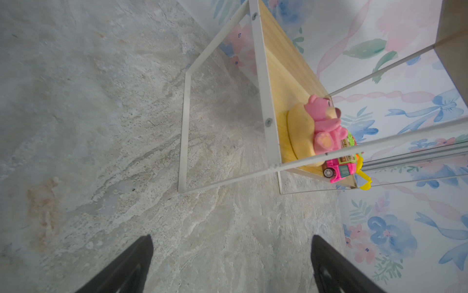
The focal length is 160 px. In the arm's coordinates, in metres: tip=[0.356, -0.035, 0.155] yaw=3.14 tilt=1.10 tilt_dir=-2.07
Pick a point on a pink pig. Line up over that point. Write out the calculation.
Pink pig: at (330, 132)
Going straight down, the gripper lands at: (143, 238)
Gap right in the picture ≈ 0.071 m
Gap up in the picture ≈ 0.076 m
Picture right, in the arm's axes = (cos(yaw), sin(yaw)) = (cos(3.14), sin(3.14)) = (-1.000, 0.002)
Picture up, in the arm's axes = (-sin(yaw), cos(yaw)) = (-0.002, -1.000)
Move = gap right × picture right + gap up × picture up = 0.071 × (-1.000, 0.002) + 0.076 × (-0.002, -1.000) = (-0.071, -0.076) m
Target = tip + move = (0.356, -0.035) + (-0.071, -0.076) = (0.285, -0.111) m
Distance to move = √((-0.071)² + (-0.076)²) = 0.104 m
Lined up before moving (within 0.02 m)? 0.104 ≥ 0.02, so no
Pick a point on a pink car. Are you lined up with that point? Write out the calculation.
Pink car: at (337, 171)
Going straight down, the gripper lands at: (143, 238)
Gap right in the picture ≈ 0.143 m
Gap up in the picture ≈ 0.064 m
Picture right, in the arm's axes = (cos(yaw), sin(yaw)) = (cos(3.14), sin(3.14)) = (-1.000, 0.002)
Picture up, in the arm's axes = (-sin(yaw), cos(yaw)) = (-0.002, -1.000)
Move = gap right × picture right + gap up × picture up = 0.143 × (-1.000, 0.002) + 0.064 × (-0.002, -1.000) = (-0.143, -0.064) m
Target = tip + move = (0.356, -0.035) + (-0.143, -0.064) = (0.213, -0.099) m
Distance to move = √((-0.143)² + (-0.064)²) = 0.157 m
Lined up (within 0.02 m)? 0.157 ≥ 0.02, so no
